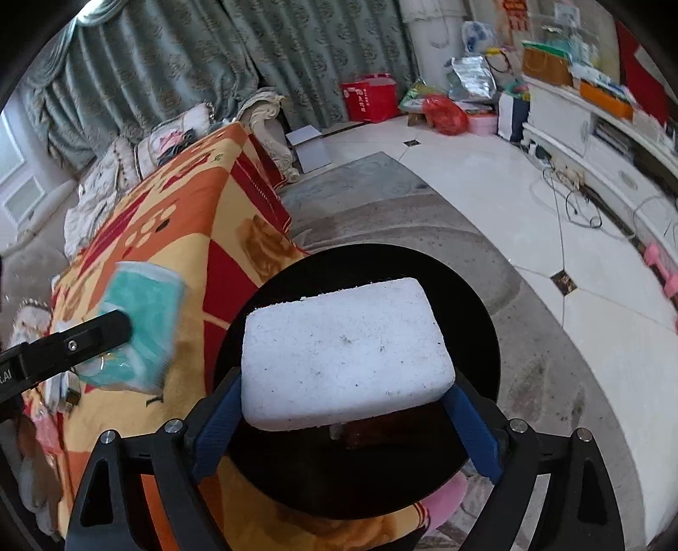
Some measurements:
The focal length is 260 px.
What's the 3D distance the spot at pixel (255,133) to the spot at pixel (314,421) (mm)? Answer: 1311 mm
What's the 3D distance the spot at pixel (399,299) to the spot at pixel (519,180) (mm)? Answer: 1253 mm
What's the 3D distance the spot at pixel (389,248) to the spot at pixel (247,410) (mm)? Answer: 158 mm
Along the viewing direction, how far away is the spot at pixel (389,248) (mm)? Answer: 204 mm
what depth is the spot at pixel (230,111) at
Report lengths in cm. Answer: 125.6 cm
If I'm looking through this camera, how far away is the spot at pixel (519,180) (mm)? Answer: 905 mm
